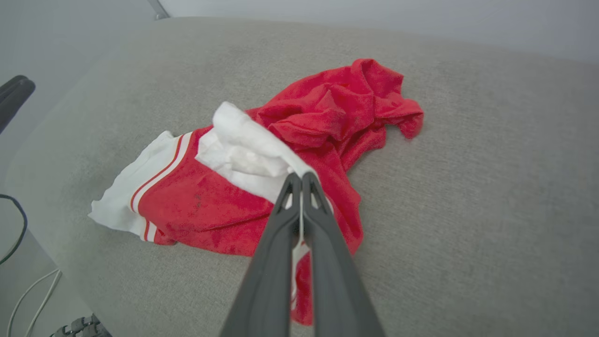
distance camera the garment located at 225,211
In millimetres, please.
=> about 194 millimetres
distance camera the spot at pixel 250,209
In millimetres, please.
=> about 192 millimetres
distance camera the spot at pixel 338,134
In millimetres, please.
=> about 189 millimetres
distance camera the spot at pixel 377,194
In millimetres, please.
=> about 205 millimetres
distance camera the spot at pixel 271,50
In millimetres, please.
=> about 353 millimetres
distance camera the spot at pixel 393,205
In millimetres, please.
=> about 198 millimetres
